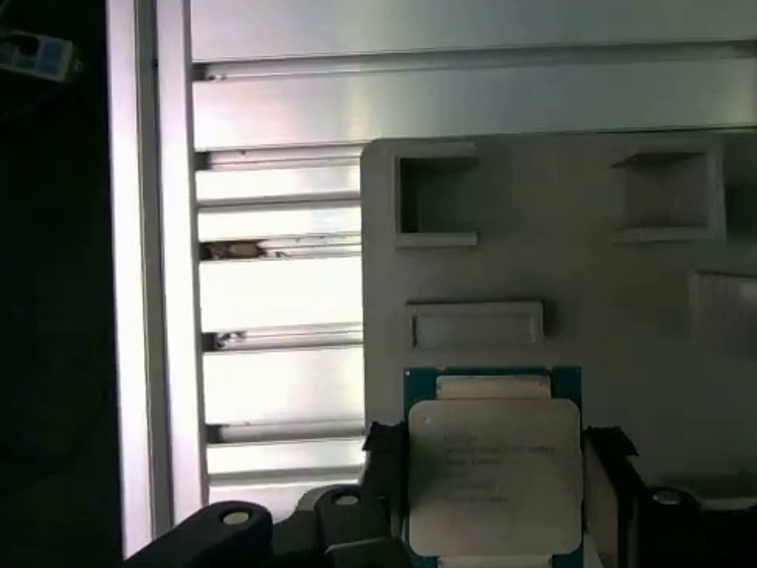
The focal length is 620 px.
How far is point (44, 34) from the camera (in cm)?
105.8
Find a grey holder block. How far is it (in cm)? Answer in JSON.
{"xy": [492, 323], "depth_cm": 25.2}
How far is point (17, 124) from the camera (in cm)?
106.1
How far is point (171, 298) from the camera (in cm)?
26.7
